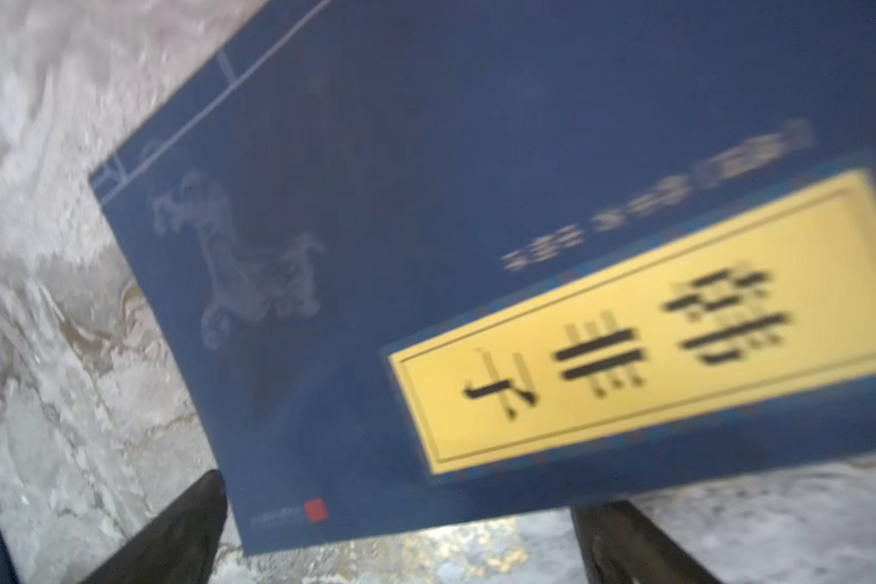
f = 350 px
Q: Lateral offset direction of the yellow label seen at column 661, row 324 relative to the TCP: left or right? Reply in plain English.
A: Right, that's it.
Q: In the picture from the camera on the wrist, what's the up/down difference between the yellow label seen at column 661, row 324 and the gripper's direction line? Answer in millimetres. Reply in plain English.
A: Go 49 millimetres up.
